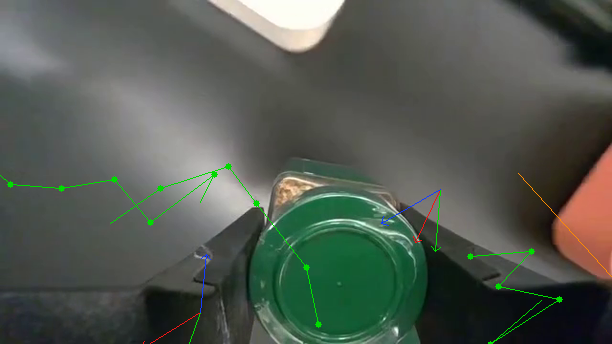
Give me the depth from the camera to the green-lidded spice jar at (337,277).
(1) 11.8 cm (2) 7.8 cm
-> 2
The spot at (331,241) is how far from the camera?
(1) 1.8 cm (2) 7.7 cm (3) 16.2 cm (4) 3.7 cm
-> 2
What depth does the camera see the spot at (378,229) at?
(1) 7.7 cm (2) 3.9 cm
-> 1
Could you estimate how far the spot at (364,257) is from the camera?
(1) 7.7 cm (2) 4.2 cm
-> 1
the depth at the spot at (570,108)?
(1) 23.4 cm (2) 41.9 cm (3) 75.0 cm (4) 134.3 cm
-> 1
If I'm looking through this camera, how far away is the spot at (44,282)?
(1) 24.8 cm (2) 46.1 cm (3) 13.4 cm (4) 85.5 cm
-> 1
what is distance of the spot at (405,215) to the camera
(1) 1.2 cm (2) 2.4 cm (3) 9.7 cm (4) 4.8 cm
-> 3
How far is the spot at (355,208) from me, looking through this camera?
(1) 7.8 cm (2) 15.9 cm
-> 1
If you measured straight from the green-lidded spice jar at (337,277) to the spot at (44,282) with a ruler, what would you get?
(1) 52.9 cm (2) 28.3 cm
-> 2
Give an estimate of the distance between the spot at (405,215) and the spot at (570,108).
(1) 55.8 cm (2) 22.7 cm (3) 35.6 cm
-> 2
